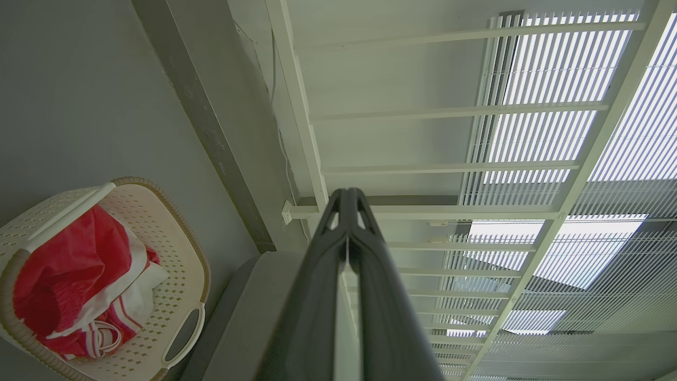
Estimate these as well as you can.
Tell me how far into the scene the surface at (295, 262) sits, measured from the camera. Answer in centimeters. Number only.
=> 71.9
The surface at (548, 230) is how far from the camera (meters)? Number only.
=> 0.885
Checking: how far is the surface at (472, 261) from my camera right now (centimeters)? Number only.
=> 113.0
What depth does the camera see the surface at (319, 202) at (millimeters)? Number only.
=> 934
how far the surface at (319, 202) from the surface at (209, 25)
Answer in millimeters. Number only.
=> 607
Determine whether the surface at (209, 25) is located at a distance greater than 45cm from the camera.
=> yep
